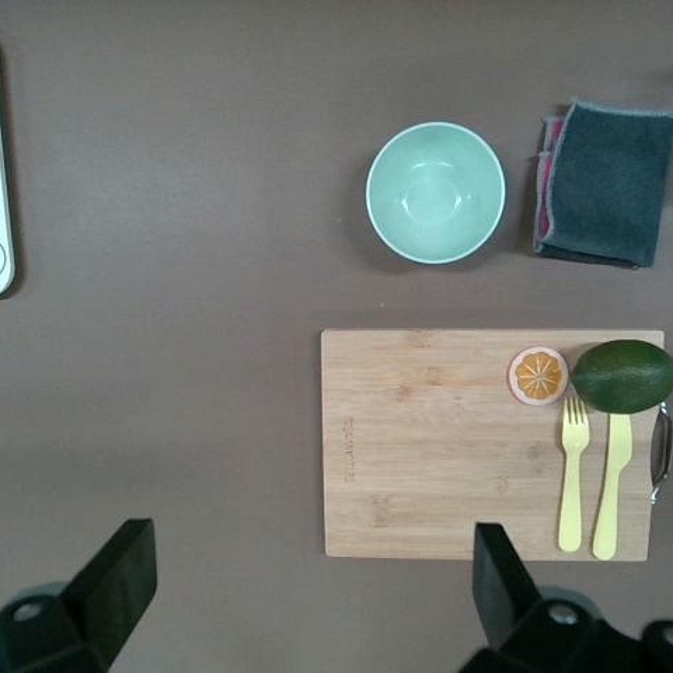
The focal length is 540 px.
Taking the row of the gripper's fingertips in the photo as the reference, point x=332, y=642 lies below it.
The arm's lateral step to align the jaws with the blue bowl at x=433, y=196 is 9 cm to the right.
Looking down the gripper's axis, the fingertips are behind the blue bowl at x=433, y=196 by 37 cm.
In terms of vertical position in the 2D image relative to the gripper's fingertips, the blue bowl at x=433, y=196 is further up.
